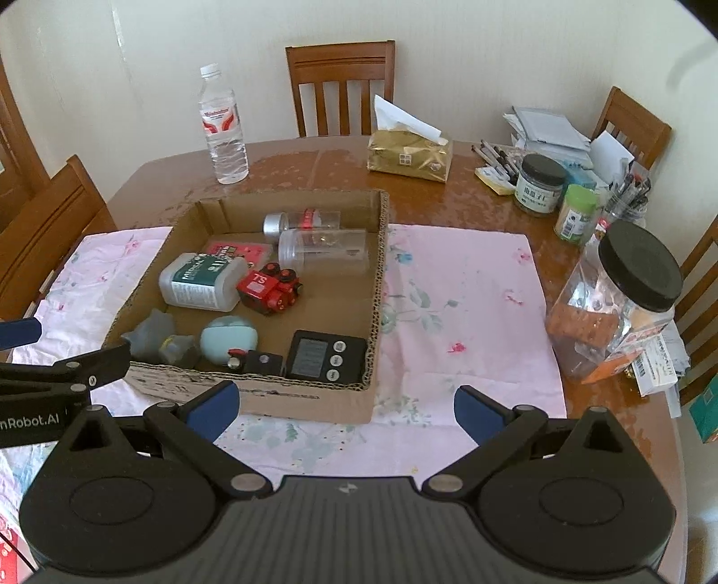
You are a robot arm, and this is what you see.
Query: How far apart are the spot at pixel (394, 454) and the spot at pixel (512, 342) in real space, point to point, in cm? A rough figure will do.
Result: 17 centimeters
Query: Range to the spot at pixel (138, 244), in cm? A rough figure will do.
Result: 45 centimeters
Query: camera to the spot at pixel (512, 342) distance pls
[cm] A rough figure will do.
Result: 31 centimeters
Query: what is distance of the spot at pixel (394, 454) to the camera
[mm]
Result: 259 millimeters
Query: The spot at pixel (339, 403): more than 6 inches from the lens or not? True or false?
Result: true
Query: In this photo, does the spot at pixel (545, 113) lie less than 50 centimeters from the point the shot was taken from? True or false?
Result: false
